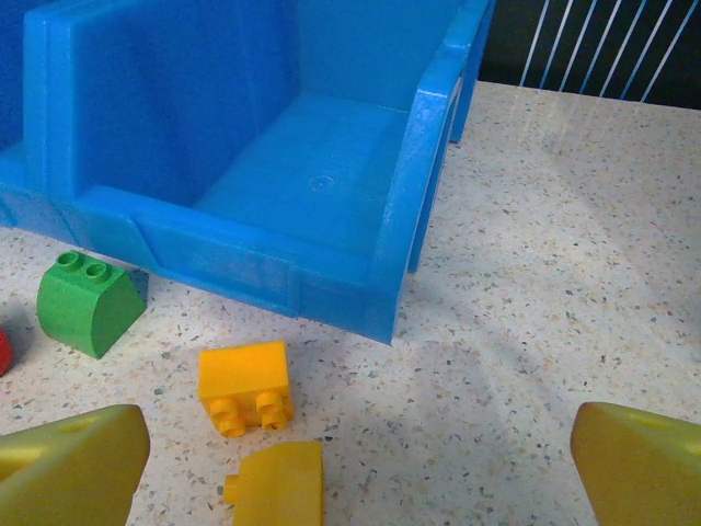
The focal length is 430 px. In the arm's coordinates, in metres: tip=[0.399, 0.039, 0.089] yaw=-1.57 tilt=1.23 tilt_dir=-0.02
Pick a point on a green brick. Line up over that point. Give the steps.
Green brick: pixel (88, 301)
Going straight down, the gripper lands at: (347, 523)
Gap right in the picture ≈ -0.110 m
Gap up in the picture ≈ 0.074 m
Picture right, in the arm's axes = (cos(yaw), sin(yaw)) = (cos(-1.57), sin(-1.57)) = (0.001, -1.000)
Picture up, in the arm's axes = (-sin(yaw), cos(yaw)) = (1.000, 0.001)
Move = gap right · picture right + gap up · picture up = -0.110 · (0.001, -1.000) + 0.074 · (1.000, 0.001) = (0.074, 0.110) m
Goal = tip + move = (0.399, 0.039) + (0.074, 0.110) = (0.473, 0.149) m
Distance to move = √(0.074² + 0.110²) = 0.133 m
Already lined up (within 0.02 m)? 0.133 ≥ 0.02, so no
